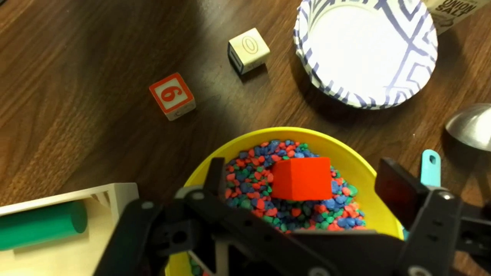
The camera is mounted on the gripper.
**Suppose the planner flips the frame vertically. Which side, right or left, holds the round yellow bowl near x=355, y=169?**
right

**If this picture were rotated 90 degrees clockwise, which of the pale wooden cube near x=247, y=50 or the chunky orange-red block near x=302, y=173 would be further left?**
the chunky orange-red block

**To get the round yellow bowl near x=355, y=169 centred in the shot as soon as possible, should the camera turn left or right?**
right

